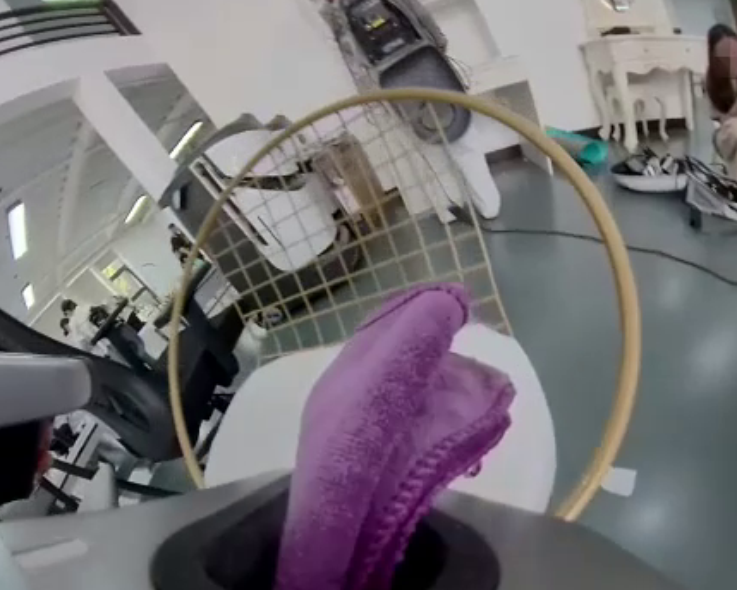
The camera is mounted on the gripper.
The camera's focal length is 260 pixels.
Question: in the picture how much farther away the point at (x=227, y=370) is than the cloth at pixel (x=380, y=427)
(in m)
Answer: 0.573 m

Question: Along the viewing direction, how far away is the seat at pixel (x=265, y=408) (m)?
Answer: 0.331 m

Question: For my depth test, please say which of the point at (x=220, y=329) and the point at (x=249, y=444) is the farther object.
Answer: the point at (x=220, y=329)

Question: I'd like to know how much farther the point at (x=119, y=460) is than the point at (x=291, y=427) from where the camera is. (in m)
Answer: 0.639 m

